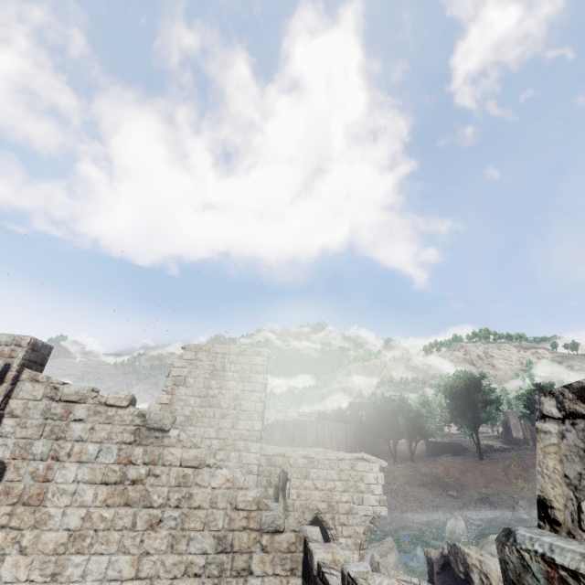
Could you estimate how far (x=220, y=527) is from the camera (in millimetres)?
7887

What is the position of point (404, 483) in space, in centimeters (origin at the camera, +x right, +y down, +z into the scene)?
(1422, 2433, 3716)

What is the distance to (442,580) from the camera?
12312 mm

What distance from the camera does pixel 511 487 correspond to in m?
35.2

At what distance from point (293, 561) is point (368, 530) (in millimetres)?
6657

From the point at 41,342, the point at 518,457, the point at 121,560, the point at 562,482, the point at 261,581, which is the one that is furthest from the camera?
the point at 518,457

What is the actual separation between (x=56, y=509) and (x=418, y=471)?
43.8 meters

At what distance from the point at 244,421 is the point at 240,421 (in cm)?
16

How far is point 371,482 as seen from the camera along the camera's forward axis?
1362 centimetres

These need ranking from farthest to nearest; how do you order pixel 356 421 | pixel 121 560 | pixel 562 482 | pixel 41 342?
pixel 356 421 → pixel 41 342 → pixel 121 560 → pixel 562 482

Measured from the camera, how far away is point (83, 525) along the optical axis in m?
7.26

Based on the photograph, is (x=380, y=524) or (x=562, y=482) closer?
(x=562, y=482)

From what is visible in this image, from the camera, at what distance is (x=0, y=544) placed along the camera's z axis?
6797 mm

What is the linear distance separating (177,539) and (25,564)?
130 inches

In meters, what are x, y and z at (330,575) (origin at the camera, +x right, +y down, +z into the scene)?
(0.85, 6.35, 6.57)

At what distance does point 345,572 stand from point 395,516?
109 feet

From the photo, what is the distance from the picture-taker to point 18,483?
732 centimetres

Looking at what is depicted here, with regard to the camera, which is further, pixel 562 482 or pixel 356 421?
pixel 356 421

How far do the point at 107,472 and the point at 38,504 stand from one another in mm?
1520

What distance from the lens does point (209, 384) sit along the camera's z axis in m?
13.8

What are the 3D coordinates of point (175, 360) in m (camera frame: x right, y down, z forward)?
(-5.62, 3.28, 14.11)

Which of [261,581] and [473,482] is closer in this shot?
[261,581]

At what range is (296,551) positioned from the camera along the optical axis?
319 inches
